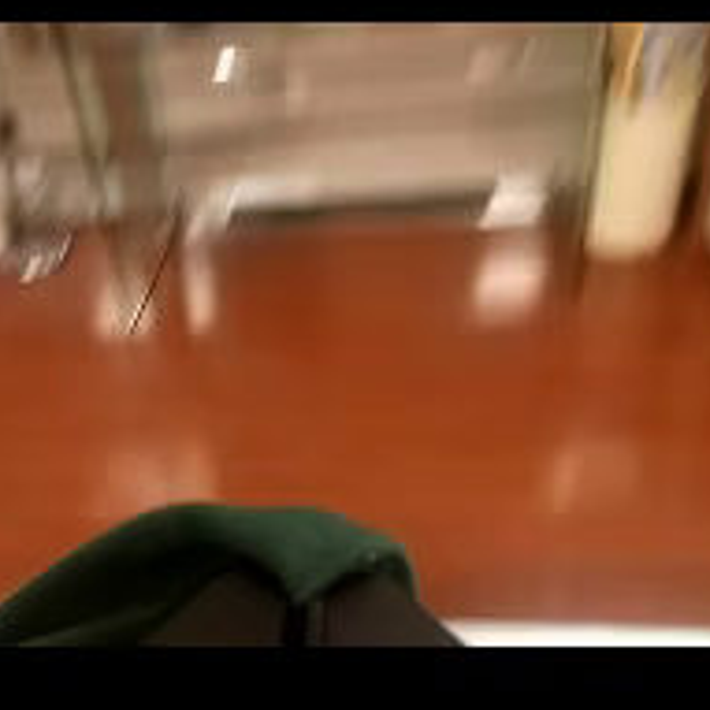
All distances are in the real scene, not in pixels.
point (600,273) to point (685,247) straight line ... 14 cm
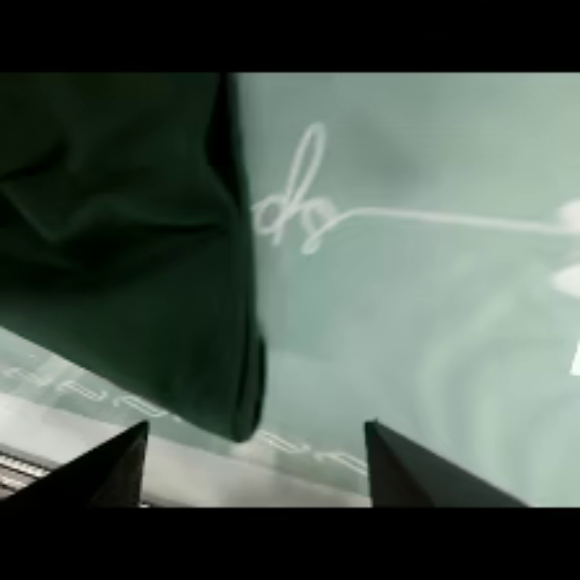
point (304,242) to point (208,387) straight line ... 10 cm
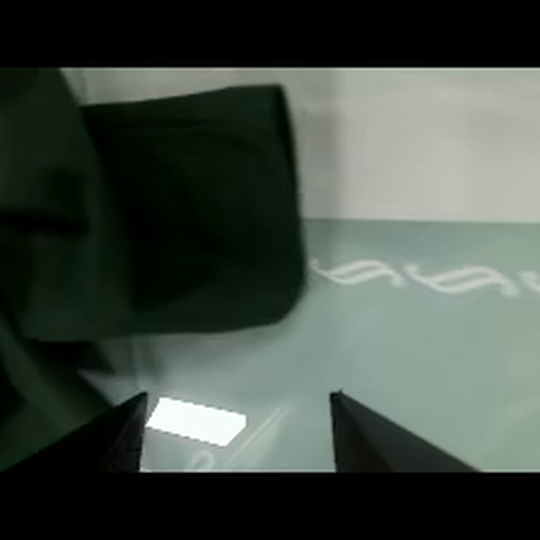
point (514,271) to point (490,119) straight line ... 5 cm
